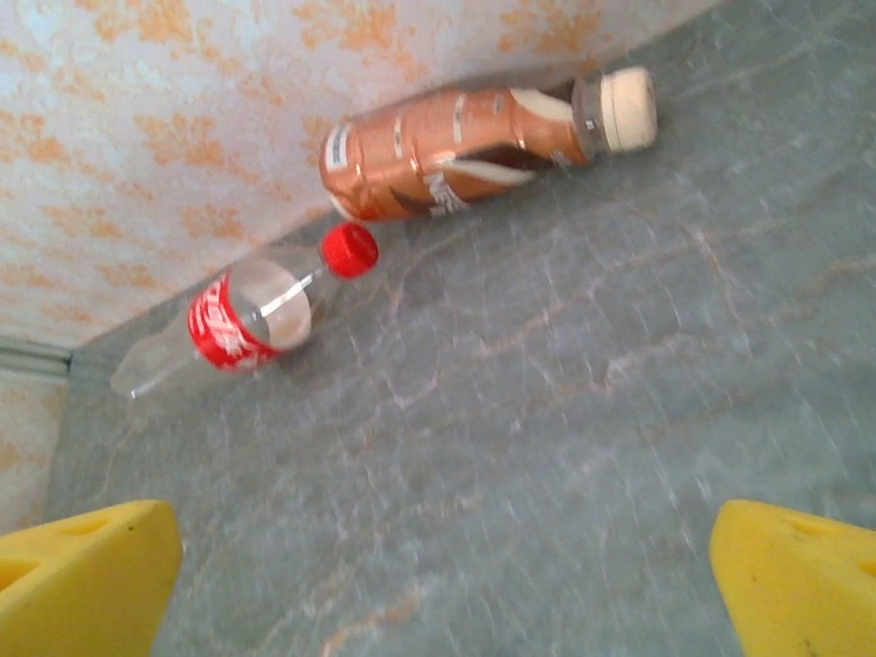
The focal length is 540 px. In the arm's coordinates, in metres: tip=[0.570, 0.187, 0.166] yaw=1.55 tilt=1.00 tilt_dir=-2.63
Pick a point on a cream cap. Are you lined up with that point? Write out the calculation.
Cream cap: at (630, 110)
Going straight down, the gripper lands at: (681, 522)
Offset right in the image ≈ 0.013 m (as if seen from straight overhead; perspective puts the point's pixel left of the landing spot)
Offset up in the image ≈ 0.158 m
Image right, in the arm's axes = (cos(yaw), sin(yaw)) = (cos(1.55), sin(1.55)) = (0.021, 1.000)
Image up, in the arm's axes = (-sin(yaw), cos(yaw)) = (-1.000, 0.021)
Move = offset right * image right + offset up * image up = 0.013 * (0.021, 1.000) + 0.158 * (-1.000, 0.021) = (-0.158, 0.016) m
Target = tip + move = (0.570, 0.187) + (-0.158, 0.016) = (0.412, 0.203) m
Length of the move = sqrt((-0.158)^2 + 0.016^2) = 0.159 m
Lined up (within 0.02 m)? 0.159 >= 0.02, so no
